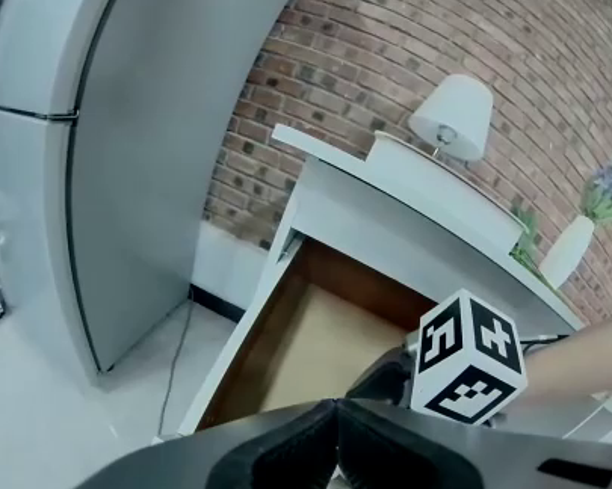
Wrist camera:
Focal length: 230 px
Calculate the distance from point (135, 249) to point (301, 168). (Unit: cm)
55.0 cm
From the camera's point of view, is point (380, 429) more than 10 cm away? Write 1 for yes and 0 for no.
0
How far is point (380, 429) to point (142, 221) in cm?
65.9 cm
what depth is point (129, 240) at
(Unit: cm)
50.8 cm
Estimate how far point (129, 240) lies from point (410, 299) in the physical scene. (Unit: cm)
64.4 cm
